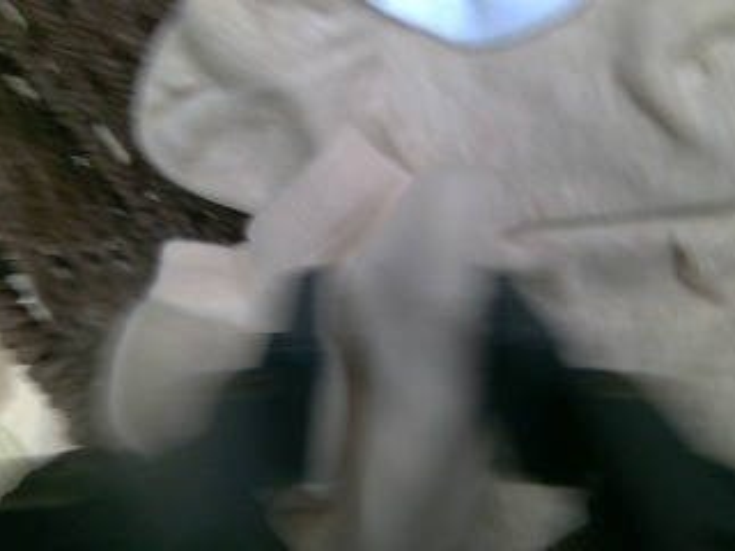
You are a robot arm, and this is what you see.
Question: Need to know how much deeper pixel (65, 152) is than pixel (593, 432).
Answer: 80 millimeters.

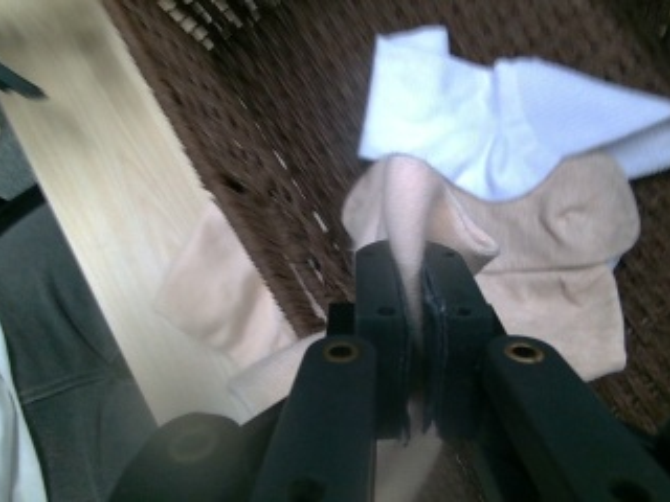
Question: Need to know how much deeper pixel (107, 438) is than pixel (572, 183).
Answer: 191 millimeters.

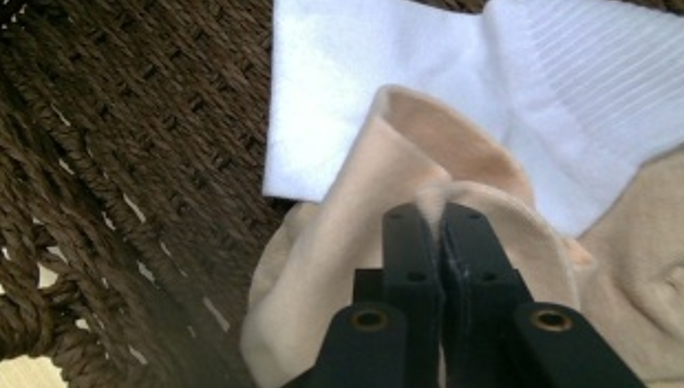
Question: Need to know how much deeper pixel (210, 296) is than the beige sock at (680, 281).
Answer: 59 millimeters.

